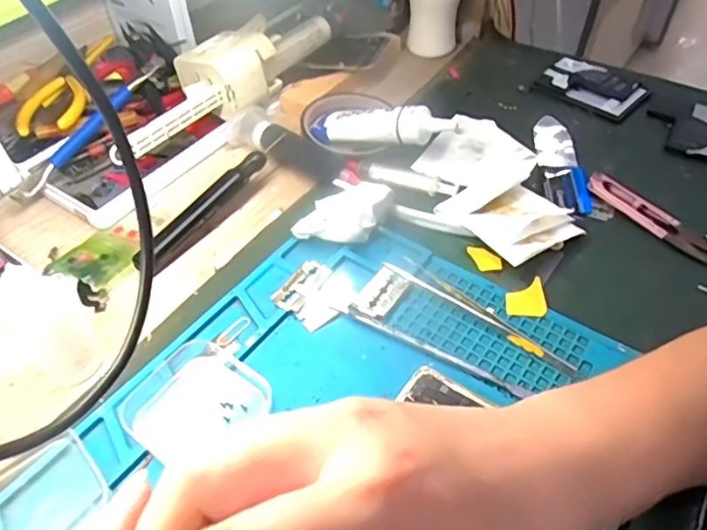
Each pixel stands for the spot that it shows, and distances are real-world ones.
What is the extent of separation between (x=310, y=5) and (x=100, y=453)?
470mm

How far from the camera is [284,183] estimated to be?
44.8 cm

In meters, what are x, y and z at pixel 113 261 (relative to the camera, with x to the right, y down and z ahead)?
(-0.165, -0.002, 0.383)

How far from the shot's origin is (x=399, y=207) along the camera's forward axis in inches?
15.86

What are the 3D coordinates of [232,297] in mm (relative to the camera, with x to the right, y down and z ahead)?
(-78, 21, 356)

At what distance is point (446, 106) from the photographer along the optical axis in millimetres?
509

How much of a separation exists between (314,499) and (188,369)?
19.9 centimetres

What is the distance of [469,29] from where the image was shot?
23.02 inches

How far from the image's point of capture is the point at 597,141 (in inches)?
18.46

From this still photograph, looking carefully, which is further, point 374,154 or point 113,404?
point 374,154

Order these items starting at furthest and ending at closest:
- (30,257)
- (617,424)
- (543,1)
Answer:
(543,1) → (30,257) → (617,424)

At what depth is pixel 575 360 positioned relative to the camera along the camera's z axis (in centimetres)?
32.2

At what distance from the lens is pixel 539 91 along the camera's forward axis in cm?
51.4

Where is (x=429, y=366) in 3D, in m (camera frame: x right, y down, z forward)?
(0.043, 0.059, 0.320)

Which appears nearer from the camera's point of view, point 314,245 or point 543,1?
point 314,245

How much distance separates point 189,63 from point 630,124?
0.38 meters

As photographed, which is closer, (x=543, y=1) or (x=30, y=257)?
(x=30, y=257)

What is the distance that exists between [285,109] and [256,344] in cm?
25.5

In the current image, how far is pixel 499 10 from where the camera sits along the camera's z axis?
0.57 meters

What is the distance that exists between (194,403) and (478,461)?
0.19m

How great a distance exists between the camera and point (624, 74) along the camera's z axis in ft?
1.69

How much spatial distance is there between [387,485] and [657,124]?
1.502 feet

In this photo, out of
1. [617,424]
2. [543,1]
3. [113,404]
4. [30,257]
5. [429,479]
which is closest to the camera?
[429,479]
